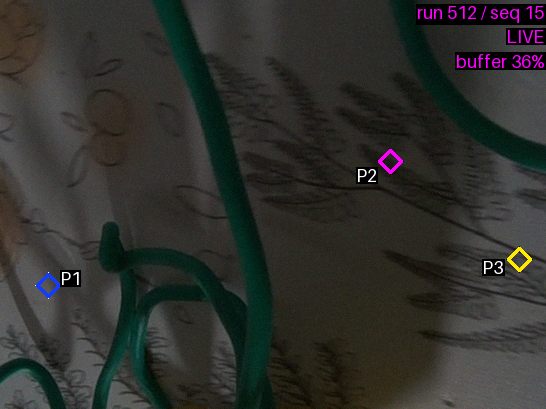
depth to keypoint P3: 74mm
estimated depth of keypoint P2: 77mm
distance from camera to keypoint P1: 98mm
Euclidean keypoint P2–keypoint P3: 23mm
